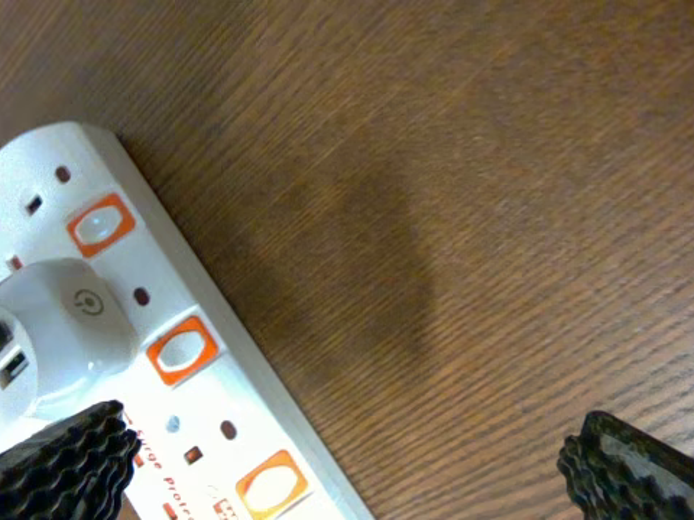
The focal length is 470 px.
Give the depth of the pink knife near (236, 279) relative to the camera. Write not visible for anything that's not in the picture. not visible
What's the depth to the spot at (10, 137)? 214 mm.
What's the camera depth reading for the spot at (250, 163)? 177 mm.
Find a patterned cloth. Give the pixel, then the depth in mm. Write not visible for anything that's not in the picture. not visible
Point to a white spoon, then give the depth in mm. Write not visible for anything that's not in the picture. not visible
